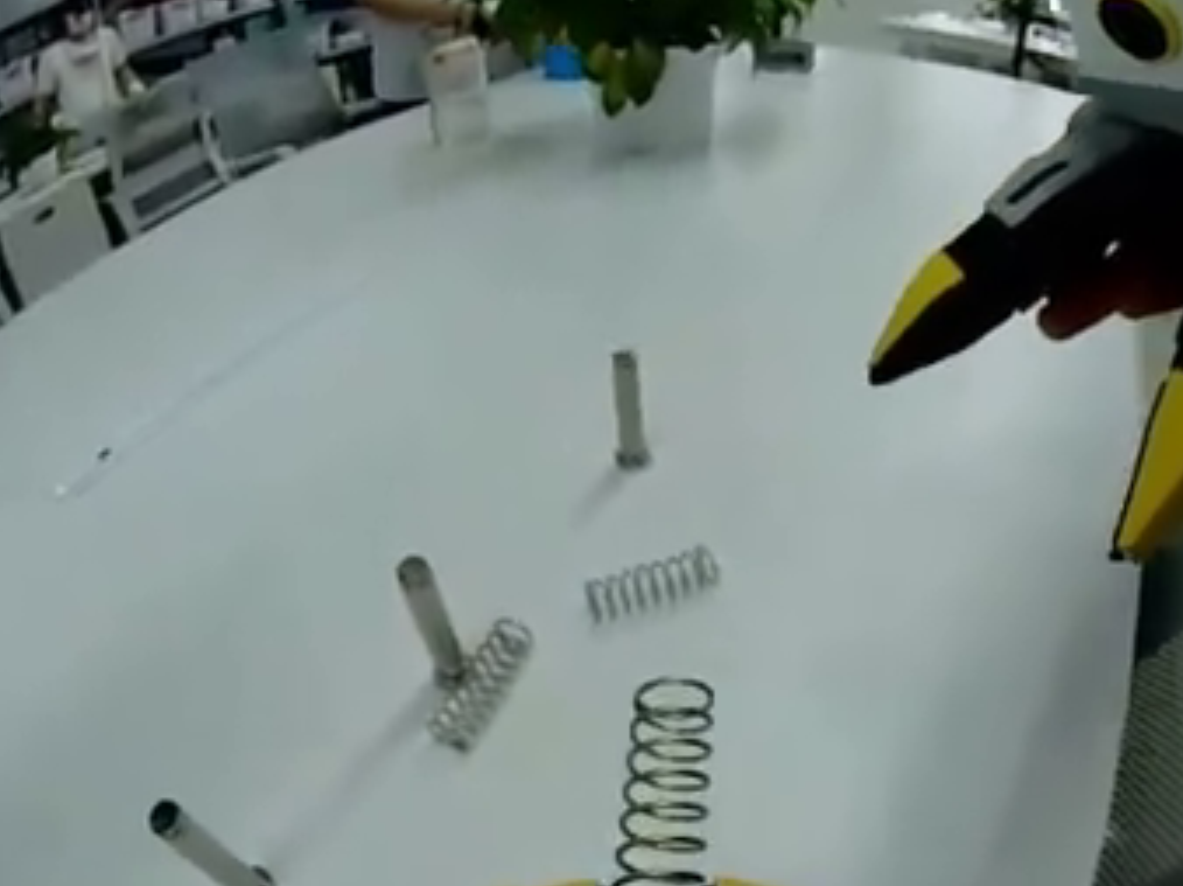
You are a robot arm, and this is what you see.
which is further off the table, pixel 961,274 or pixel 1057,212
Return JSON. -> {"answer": "pixel 1057,212"}
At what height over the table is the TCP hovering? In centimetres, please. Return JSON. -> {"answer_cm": 9.9}
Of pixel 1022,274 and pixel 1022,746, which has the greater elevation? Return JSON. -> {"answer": "pixel 1022,274"}
